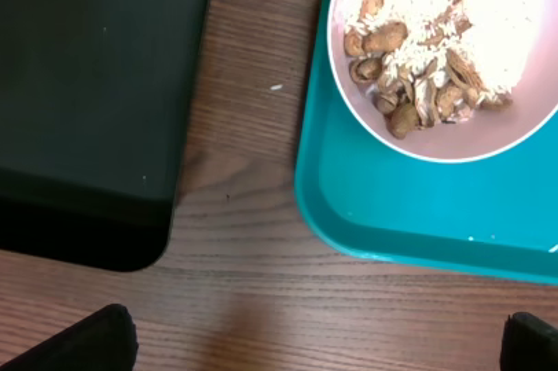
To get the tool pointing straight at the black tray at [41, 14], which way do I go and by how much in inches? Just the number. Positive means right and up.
-5.7, 1.7
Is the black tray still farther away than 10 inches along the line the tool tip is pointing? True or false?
False
